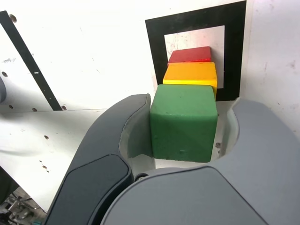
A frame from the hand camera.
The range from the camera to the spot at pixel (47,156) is 40 centimetres.
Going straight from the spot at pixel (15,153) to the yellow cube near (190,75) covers 46 centimetres.
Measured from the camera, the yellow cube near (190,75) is 15 centimetres away.
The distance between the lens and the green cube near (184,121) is 11 centimetres.
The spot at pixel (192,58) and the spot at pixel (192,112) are 8 centimetres apart.
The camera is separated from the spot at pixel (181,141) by 12 centimetres.
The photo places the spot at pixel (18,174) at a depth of 49 centimetres.
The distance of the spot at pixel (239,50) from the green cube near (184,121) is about 13 centimetres.
